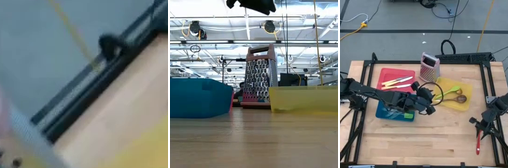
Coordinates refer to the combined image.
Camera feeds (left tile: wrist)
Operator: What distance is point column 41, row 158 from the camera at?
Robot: Estimated at 0.31 metres.
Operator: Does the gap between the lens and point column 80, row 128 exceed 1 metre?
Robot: no
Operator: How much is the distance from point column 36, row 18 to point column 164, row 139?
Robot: It comes to 2.55 metres.
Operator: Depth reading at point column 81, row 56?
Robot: 2.27 metres, roughly.
